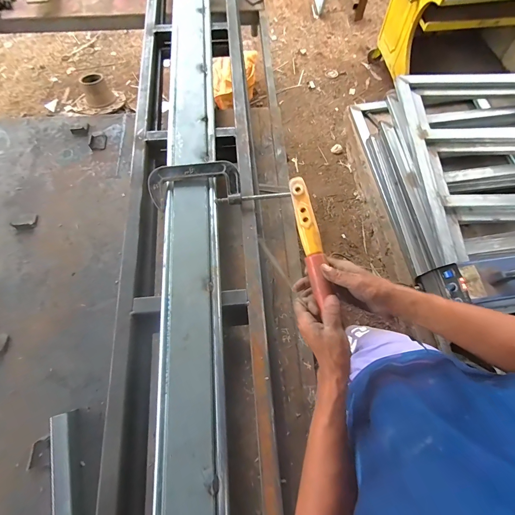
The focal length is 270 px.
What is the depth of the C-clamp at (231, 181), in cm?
73.5
